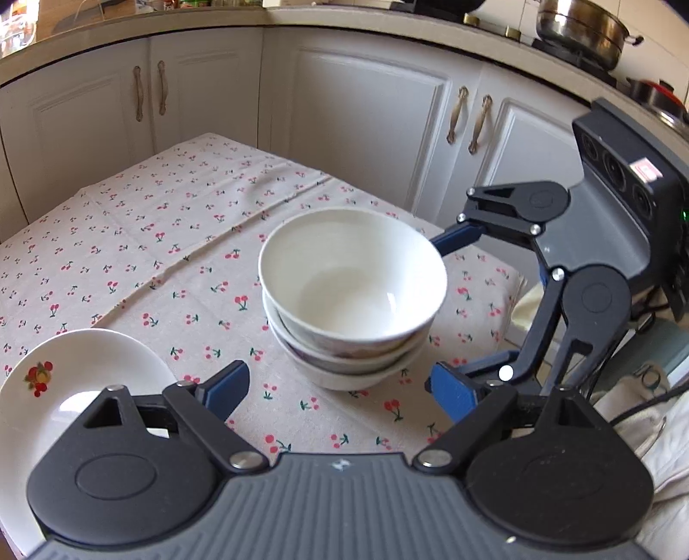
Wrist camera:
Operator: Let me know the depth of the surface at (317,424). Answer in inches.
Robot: 8.0 inches
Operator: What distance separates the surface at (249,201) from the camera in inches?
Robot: 14.8 inches
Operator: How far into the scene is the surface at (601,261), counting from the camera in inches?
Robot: 5.1 inches
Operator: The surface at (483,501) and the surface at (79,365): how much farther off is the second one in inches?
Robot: 5.2 inches
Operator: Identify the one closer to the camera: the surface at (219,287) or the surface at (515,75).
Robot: The surface at (219,287)
